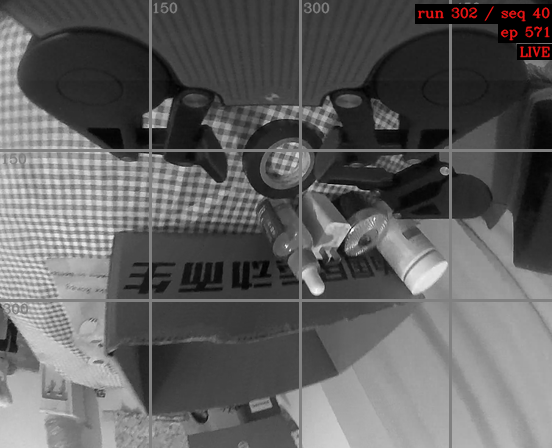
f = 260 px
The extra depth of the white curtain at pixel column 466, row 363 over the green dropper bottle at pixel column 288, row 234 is 59.9 centimeters.
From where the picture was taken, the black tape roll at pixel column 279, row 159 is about 20.3 centimeters away.
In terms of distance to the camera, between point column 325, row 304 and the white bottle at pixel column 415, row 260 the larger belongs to the white bottle at pixel column 415, row 260.
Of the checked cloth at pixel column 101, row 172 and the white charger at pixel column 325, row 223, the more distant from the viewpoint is the white charger.
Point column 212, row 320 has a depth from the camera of 15.3 centimeters.
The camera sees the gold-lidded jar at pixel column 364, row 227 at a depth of 23.6 centimeters.
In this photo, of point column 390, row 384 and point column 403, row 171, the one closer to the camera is point column 403, row 171.
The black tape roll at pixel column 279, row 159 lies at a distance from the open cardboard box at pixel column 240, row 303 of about 11.4 centimeters.
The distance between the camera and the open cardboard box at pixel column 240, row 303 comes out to 17.2 centimeters.
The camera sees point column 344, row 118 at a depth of 6.7 centimeters.
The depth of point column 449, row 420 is 74.9 centimeters.
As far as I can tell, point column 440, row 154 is 13.4 centimeters from the camera.
